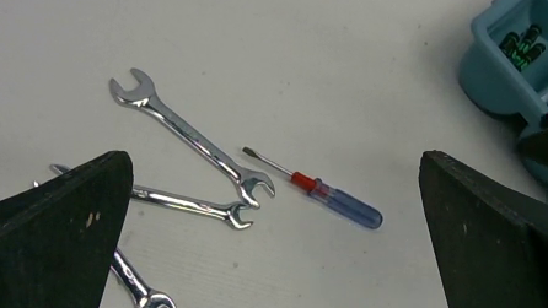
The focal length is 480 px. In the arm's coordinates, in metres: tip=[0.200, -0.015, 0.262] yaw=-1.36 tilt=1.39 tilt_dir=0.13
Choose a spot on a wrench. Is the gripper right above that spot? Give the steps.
Wrench: pixel (144, 98)
Where the gripper would land: (144, 281)
Gap right in the image ≈ -0.022 m
Gap up in the image ≈ 0.159 m
Image right, in the arm's axes = (cos(yaw), sin(yaw)) = (cos(-1.36), sin(-1.36)) = (0.209, -0.978)
Image up, in the arm's axes = (-sin(yaw), cos(yaw)) = (0.978, 0.209)
Move = gap right × image right + gap up × image up = -0.022 × (0.209, -0.978) + 0.159 × (0.978, 0.209) = (0.151, 0.055) m
New position = tip + move = (0.200, -0.015) + (0.151, 0.055) = (0.351, 0.040) m
Length of the move = √(0.151² + 0.055²) = 0.161 m
Lined up (within 0.02 m)? 0.161 ≥ 0.02, so no
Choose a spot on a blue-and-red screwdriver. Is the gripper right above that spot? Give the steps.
Blue-and-red screwdriver: pixel (329, 196)
Where the gripper would land: (144, 281)
Gap right in the image ≈ 0.165 m
Gap up in the image ≈ 0.089 m
Image right, in the arm's axes = (cos(yaw), sin(yaw)) = (cos(-1.36), sin(-1.36)) = (0.209, -0.978)
Image up, in the arm's axes = (-sin(yaw), cos(yaw)) = (0.978, 0.209)
Move = gap right × image right + gap up × image up = 0.165 × (0.209, -0.978) + 0.089 × (0.978, 0.209) = (0.122, -0.143) m
New position = tip + move = (0.200, -0.015) + (0.122, -0.143) = (0.322, -0.158) m
Length of the move = √(0.122² + (-0.143)²) = 0.188 m
Lined up (within 0.02 m)? 0.188 ≥ 0.02, so no
